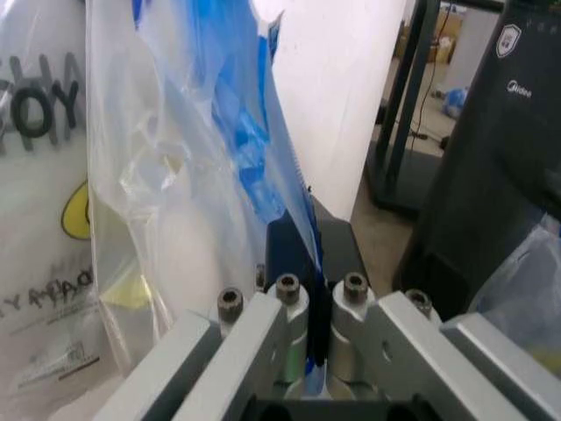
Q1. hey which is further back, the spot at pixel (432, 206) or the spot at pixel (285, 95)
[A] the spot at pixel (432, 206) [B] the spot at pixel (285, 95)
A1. A

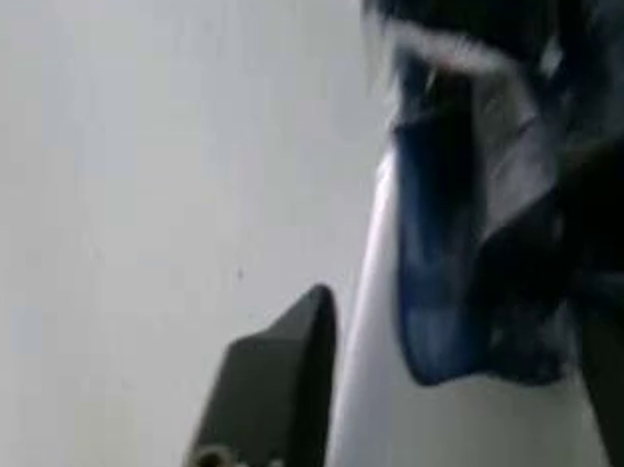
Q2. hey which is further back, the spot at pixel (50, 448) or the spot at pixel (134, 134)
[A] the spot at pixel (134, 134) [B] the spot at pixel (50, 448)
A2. B

